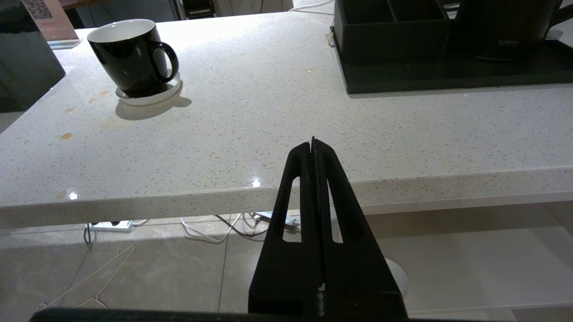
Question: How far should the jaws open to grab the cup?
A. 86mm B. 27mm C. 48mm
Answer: A

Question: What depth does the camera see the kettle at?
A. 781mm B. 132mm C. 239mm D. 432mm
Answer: D

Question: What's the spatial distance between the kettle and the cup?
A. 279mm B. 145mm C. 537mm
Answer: C

